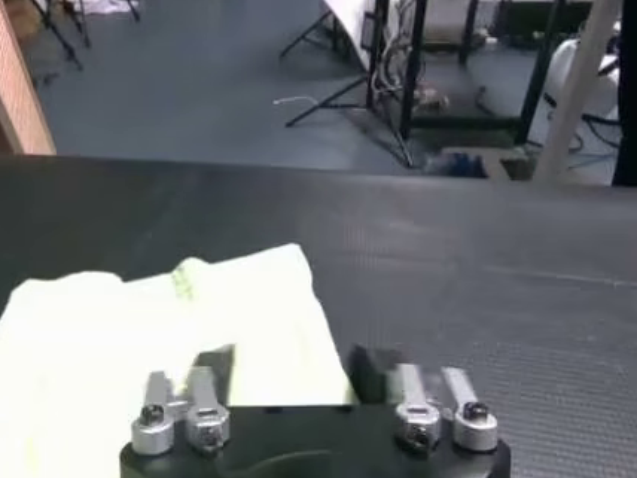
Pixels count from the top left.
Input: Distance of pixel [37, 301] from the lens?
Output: 0.23 m
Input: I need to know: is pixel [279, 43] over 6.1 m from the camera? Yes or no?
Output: No
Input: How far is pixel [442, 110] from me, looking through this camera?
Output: 2.39 m
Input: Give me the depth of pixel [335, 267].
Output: 0.28 m
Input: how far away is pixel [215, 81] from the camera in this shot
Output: 2.71 m
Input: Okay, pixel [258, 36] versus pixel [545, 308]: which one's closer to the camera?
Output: Pixel [545, 308]
